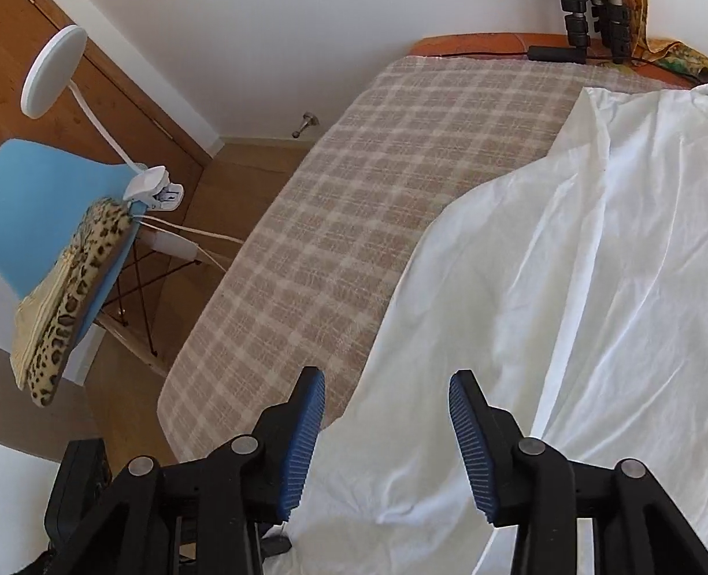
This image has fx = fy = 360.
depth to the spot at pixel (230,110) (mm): 1166
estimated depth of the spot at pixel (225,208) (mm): 1187
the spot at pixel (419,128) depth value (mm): 341
